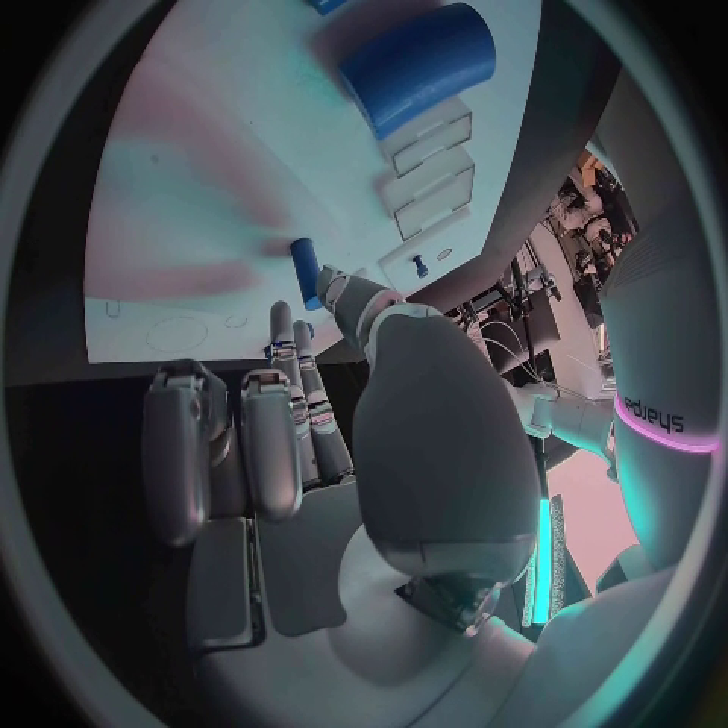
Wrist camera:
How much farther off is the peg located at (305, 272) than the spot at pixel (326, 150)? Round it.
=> 0.03 m.
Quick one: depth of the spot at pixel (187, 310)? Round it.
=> Close to 0.14 m.
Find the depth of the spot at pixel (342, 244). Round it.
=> Estimated at 0.17 m.
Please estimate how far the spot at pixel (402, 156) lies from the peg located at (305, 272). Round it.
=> I'd say 0.08 m.
